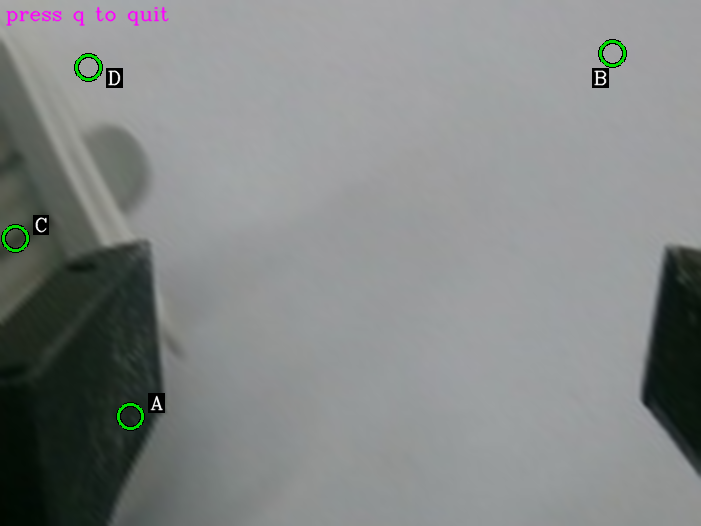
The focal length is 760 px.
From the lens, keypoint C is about 16.6 centimeters away.
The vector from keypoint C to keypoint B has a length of 19.0 centimeters.
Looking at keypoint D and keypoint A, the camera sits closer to keypoint A.
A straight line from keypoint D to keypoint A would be 15.9 centimeters long.
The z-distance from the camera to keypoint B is 25.1 centimeters.
